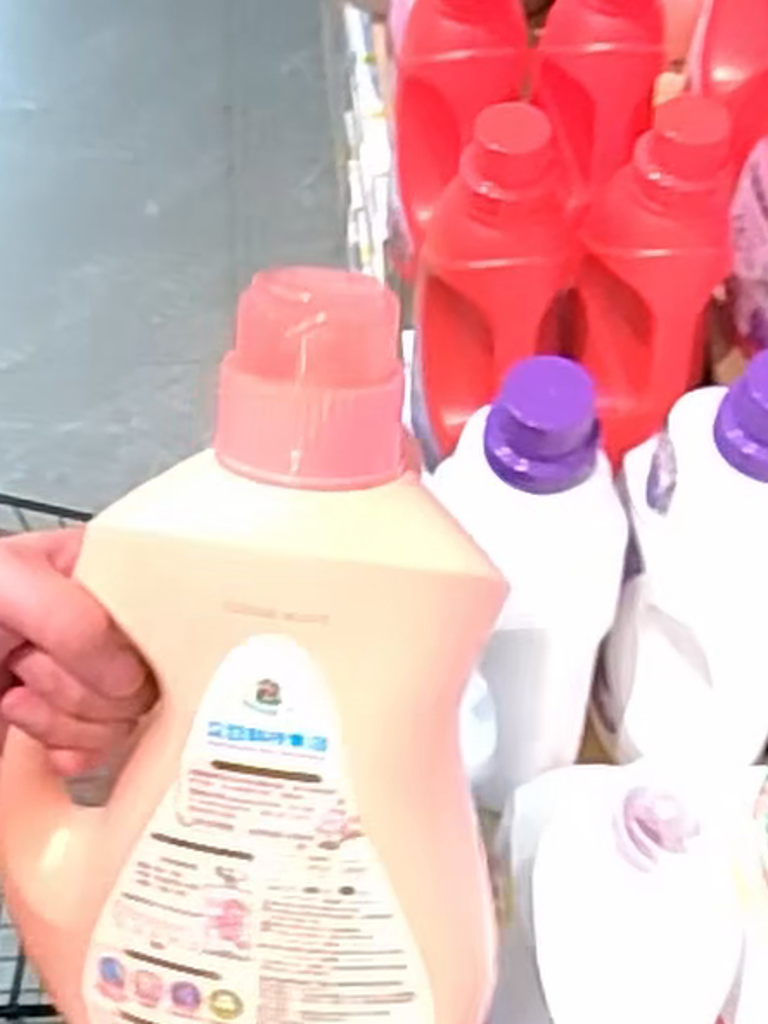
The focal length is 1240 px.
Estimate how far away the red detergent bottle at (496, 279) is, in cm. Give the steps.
Edges: (545, 113), (429, 449)
Actual span ≈ 25.0 cm
Span in the image = √((545 - 429)² + (449 - 113)²) = 355 px
Distance = focal length · actual span / span in the image = 1240 · 25.0 / 355 = 87.3 cm
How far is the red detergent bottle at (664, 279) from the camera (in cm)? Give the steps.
Edges: (668, 100), (636, 445)
Actual span ≈ 24.2 cm
Span in the image = √((668 - 636)² + (445 - 100)²) = 346 px
Distance = focal length · actual span / span in the image = 1240 · 24.2 / 346 = 86.7 cm
